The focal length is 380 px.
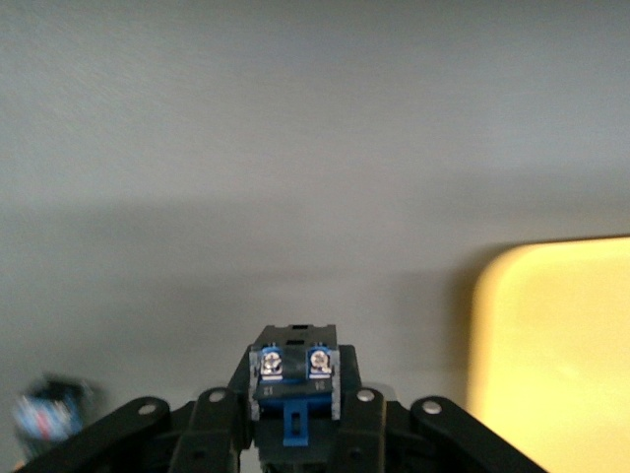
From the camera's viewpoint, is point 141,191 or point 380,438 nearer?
point 380,438

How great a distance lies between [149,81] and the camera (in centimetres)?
24.3

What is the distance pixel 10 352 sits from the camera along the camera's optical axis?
0.973 feet

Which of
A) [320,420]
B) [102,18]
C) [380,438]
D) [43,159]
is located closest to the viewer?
[380,438]

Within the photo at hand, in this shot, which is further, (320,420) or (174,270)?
(174,270)

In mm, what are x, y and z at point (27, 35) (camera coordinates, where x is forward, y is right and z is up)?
(235, -181, 126)

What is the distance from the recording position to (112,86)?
0.244m

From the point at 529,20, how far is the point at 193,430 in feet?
0.934

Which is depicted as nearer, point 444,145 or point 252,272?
point 444,145

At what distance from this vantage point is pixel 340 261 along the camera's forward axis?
279 millimetres

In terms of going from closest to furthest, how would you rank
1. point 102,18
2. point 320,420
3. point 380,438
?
point 380,438 < point 320,420 < point 102,18

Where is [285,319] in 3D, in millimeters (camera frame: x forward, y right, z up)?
(292, -24, -63)

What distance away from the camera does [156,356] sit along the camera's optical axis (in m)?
0.299

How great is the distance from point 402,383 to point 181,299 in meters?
0.187

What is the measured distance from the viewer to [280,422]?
0.119m

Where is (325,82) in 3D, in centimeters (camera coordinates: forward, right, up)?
(24.5, 0.5, 10.0)

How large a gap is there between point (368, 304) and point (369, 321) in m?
0.015

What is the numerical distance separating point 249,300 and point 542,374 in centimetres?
24.2

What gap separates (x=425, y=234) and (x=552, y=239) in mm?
94

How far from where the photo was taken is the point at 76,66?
0.240 metres

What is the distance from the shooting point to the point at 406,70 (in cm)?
24.4

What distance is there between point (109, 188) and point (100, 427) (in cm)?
20.2

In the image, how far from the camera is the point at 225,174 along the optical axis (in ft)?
0.856
